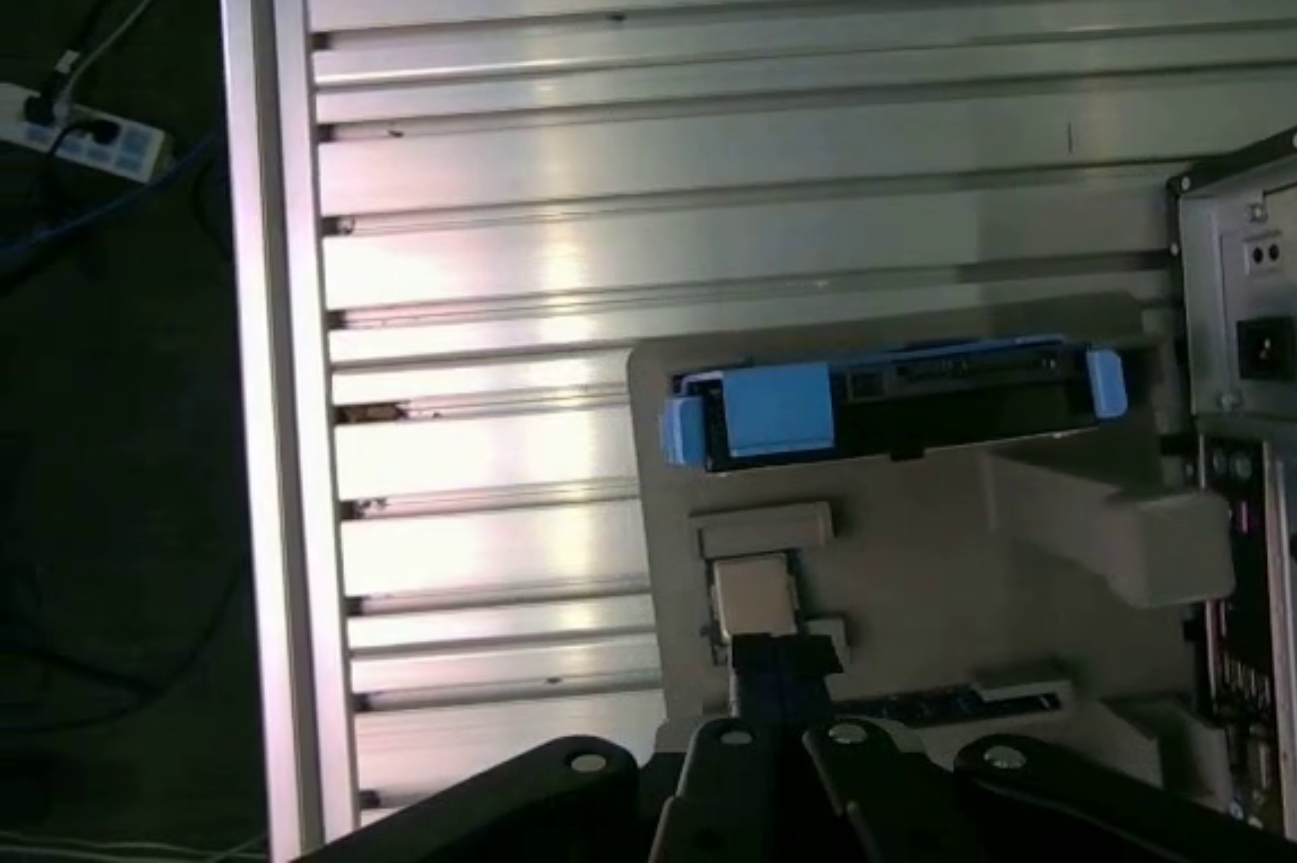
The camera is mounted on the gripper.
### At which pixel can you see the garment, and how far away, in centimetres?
No garment in this image

